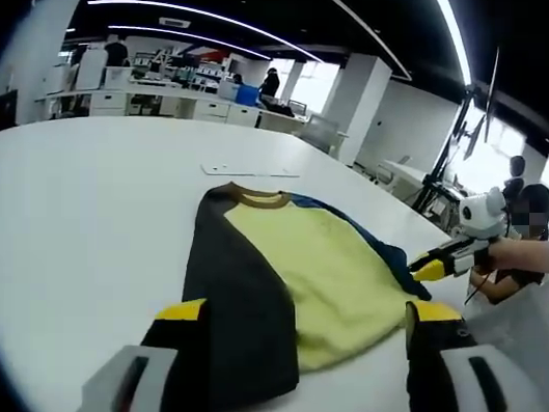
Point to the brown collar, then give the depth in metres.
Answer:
[257, 197], 0.448 metres

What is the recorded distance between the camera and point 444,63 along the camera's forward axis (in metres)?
2.343

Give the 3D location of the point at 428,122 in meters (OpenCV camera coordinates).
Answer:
(3.311, -1.898, 3.706)

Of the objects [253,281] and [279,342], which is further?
[253,281]

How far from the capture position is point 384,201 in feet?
2.360

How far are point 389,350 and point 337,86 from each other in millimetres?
4968

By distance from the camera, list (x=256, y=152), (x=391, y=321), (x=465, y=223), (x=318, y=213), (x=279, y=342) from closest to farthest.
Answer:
(x=279, y=342)
(x=391, y=321)
(x=465, y=223)
(x=318, y=213)
(x=256, y=152)

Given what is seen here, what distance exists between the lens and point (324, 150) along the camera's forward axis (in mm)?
2846

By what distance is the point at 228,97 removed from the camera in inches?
100.67

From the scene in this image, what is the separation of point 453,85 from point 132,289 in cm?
518.0

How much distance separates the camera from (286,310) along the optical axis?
19.8 centimetres

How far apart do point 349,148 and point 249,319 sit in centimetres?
465.3

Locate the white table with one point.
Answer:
(78, 226)

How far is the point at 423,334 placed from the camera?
64mm

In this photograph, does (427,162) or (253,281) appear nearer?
(253,281)

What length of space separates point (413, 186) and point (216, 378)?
8.445ft

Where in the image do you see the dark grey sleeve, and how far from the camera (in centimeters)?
[236, 300], 20.5 centimeters

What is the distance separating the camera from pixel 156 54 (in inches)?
153.89

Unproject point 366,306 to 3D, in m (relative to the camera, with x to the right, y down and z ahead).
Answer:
(0.117, 0.132, 0.244)

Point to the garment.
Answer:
[284,280]

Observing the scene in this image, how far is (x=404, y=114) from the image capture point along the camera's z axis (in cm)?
408.4

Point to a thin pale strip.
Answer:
(249, 172)
